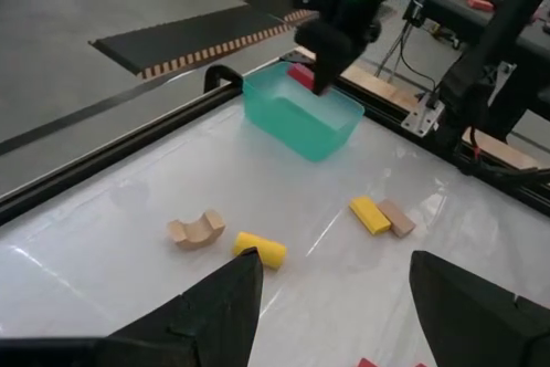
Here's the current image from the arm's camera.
Would you say the yellow block seen at (271,252) is left or right of the gripper?
=> left
how far ahead along the gripper direction is the yellow block seen at (271,252)
Answer in m.
=> 0.275 m
So is the tan arched block seen at (197,230) left of the fingers, or right of them?
=> left
How much approach distance remains between the fingertips and the tan arched block seen at (197,230) in m?
=> 0.294 m
